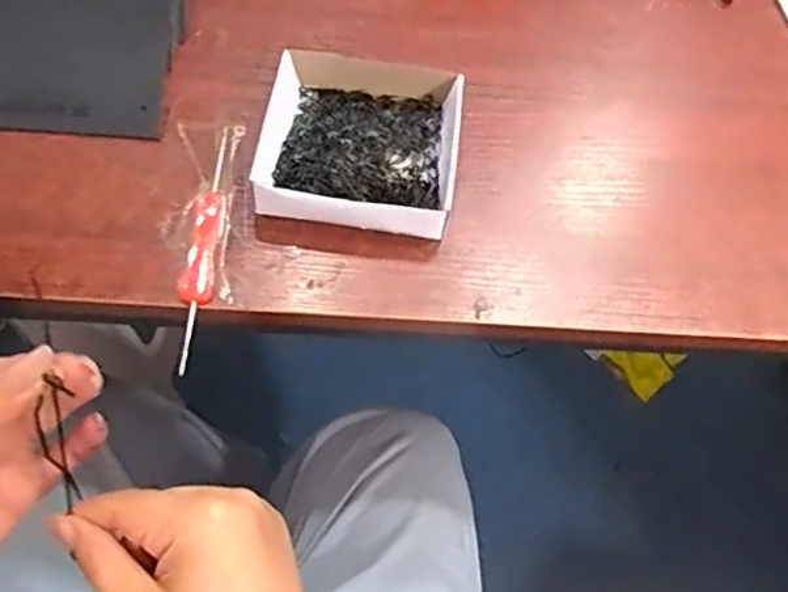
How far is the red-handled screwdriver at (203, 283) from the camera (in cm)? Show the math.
Opposite edges: (205, 192), (182, 376)
Actual span across the view ≈ 9.5 cm
Apparent span = √((205 − 182)² + (376 − 192)²) = 185 px
Focal length ≈ 740 px
Distance = focal length × actual span / apparent span = 740 × 9.5 / 185 = 38.0 cm
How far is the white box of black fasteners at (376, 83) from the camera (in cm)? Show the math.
Opposite edges: (260, 130), (457, 159)
Actual span across the view ≈ 11.0 cm
Apparent span = √((457 − 260)² + (159 − 130)²) = 199 px
Distance = focal length × actual span / apparent span = 740 × 11.0 / 199 = 40.9 cm
